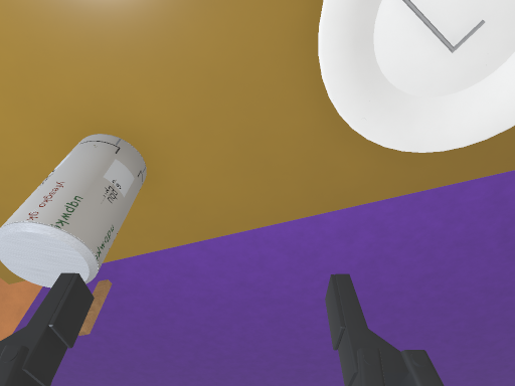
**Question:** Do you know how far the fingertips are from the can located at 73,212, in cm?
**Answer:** About 13.2 centimetres.

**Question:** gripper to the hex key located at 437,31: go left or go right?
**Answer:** Going by the photo, right.

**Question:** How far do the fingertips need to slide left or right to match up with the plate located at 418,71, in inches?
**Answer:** 5.6 inches right to line up with the plate located at 418,71.

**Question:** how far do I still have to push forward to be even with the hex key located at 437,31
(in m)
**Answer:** About 0.172 metres.

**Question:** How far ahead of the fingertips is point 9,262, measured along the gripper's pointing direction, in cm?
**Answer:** 5.5 centimetres.

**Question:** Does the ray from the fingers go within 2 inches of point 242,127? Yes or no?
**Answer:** yes

